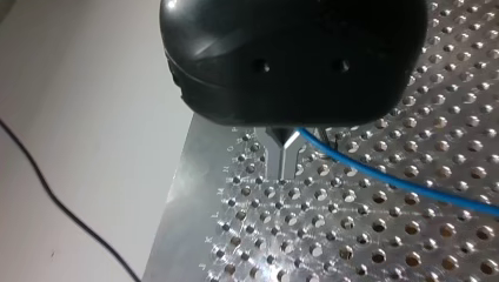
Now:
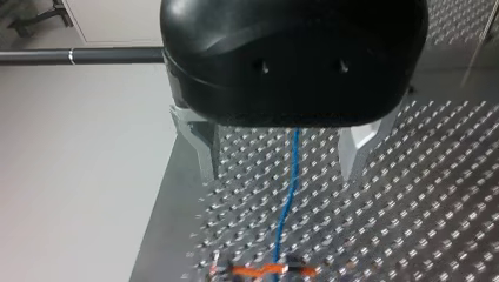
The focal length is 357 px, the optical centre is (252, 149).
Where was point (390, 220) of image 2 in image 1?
[459, 16]
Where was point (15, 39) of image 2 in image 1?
out of view
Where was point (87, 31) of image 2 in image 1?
out of view
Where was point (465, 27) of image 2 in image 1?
out of view
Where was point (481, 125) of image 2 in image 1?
out of view
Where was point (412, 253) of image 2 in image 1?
[481, 42]
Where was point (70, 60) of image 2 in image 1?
out of view
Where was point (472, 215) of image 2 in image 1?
out of view
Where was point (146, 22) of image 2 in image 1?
out of view
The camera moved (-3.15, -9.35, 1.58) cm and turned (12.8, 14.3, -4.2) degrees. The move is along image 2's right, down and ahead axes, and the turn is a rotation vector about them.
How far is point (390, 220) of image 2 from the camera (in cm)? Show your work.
In image 1: (459, 16)
Lens distortion: small
With the camera's turn undone = (459, 16) rotated by (-12.8, -14.3, 4.2) degrees = (351, 120)
Parallax in y = 120 - 220 = -100 px
Pixels from centre = 120 - 149 = -29 px
Depth = (focal length * move down - pixels from centre * move ahead) / parallax = (357 * (-9.35) - (-29) * 1.58) / (-100) = (-3337.95 - (-45.82)) / (-100) = -3292.13 / (-100) = 32.9 cm
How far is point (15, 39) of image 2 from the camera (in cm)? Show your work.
In image 1: out of view, so can't triangulate
Depth by eye ~ 205.9 cm
